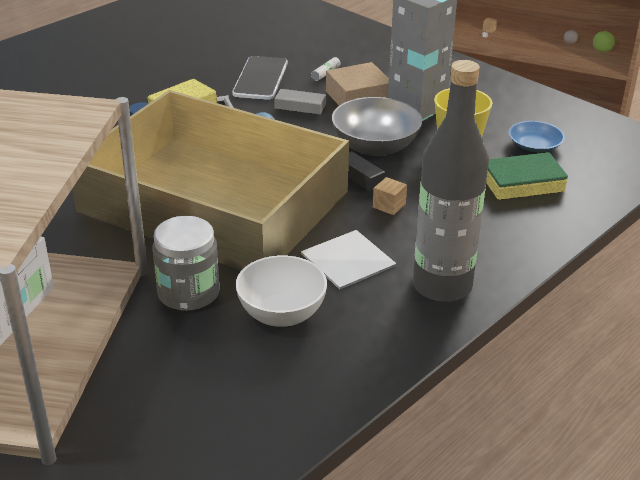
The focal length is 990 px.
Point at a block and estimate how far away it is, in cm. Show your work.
Position in the image: (364, 172)
Edges: (348, 163), (379, 182)
Size in the image = √((379 − 348)² + (182 − 163)²) = 36 px
True size ≈ 5.4 cm
Depth = focal length × true size ÷ size in the image = 990 × 5.4 ÷ 36 = 148.5 cm
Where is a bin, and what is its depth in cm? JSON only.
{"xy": [220, 175], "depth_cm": 145.3}
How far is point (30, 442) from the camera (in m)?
1.02
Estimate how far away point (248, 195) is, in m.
1.41
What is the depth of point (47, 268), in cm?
119.5
